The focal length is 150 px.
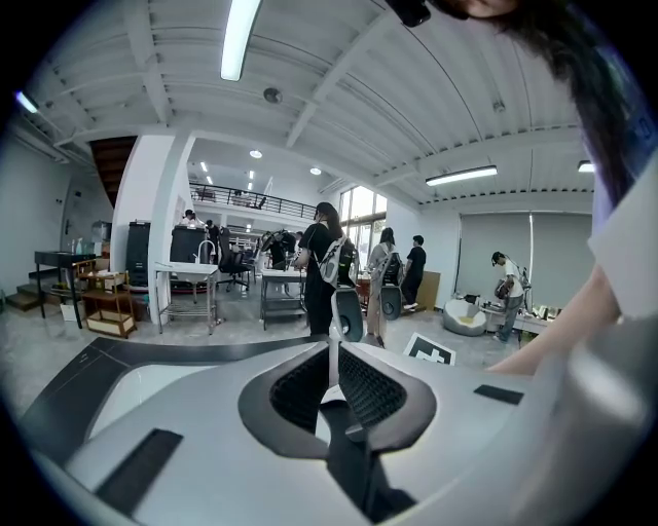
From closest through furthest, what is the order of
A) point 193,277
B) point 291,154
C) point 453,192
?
point 193,277
point 291,154
point 453,192

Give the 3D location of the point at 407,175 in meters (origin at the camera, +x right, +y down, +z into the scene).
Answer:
(1.332, -1.595, 2.342)

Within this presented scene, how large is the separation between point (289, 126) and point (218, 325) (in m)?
2.909

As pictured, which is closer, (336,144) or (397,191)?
(336,144)

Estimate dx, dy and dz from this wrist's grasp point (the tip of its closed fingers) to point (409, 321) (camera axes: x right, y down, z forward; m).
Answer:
(1.533, 1.036, 2.683)

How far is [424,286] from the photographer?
3.699 m

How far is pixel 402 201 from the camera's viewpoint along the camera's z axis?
11.209ft

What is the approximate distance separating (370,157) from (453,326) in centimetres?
330.1

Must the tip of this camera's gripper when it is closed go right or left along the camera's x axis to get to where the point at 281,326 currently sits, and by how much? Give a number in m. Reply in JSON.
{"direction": "left", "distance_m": 0.722}

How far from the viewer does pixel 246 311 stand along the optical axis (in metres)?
2.068

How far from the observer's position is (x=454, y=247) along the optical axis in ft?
10.507

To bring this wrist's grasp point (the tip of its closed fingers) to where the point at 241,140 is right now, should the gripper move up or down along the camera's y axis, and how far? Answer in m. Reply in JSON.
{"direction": "up", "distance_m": 1.837}

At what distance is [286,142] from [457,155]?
99.07 inches

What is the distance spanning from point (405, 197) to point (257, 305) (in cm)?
393.5

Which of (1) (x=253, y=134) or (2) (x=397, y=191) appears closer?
(1) (x=253, y=134)

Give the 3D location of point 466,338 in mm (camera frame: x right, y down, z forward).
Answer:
(2285, 1235, 2008)

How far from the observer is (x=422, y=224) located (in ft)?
12.589

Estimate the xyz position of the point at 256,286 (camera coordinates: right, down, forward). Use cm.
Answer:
(-153.4, 41.4, 299.5)

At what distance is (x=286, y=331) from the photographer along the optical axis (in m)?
1.962

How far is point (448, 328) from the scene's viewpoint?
2354mm

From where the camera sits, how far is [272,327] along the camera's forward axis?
79.18 inches

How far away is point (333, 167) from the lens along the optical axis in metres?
2.417

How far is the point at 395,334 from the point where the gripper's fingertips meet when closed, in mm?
2558

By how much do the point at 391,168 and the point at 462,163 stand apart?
1250 millimetres

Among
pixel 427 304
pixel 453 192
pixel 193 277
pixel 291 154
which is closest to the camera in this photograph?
pixel 193 277

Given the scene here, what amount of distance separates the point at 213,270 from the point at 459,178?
3601 millimetres
